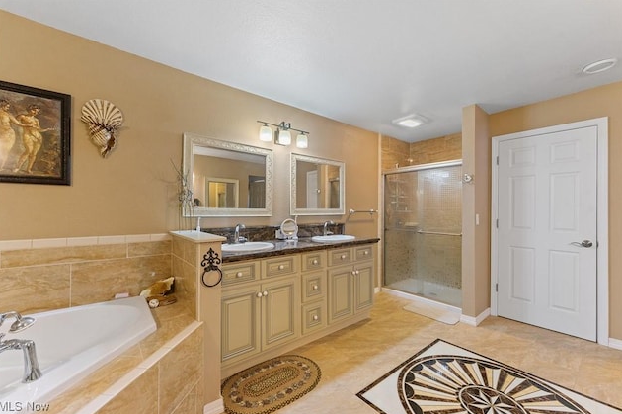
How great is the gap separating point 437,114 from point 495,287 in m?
2.08

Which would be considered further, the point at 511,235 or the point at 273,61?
the point at 511,235

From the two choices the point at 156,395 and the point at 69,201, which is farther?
the point at 69,201

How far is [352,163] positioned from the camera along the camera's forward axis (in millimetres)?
3519

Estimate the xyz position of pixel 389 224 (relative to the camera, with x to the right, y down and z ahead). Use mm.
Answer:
(1150, 262, 3866)

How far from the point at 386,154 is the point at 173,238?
312 cm

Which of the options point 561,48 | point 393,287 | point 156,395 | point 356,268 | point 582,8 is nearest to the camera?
point 156,395

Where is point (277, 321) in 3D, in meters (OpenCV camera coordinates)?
(-0.26, 0.89, 2.05)

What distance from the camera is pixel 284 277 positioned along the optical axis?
2090 millimetres

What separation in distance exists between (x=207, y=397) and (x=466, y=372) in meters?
1.79

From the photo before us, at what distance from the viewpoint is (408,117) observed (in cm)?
312

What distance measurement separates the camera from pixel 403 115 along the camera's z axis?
3.10 meters

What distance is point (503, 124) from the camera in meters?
2.96

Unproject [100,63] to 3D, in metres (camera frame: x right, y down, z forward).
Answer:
(-1.45, -0.98, 1.81)

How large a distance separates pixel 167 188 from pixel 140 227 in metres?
0.35

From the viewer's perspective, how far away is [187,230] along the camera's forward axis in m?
2.14

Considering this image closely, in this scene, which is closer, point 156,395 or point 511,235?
point 156,395

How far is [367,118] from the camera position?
127 inches

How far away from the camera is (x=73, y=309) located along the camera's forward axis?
158cm

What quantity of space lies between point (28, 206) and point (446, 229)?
3.88 m

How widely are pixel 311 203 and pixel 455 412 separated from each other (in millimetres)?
2126

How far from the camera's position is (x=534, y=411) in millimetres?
1563

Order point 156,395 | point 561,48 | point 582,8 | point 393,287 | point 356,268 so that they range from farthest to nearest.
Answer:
1. point 393,287
2. point 356,268
3. point 561,48
4. point 582,8
5. point 156,395
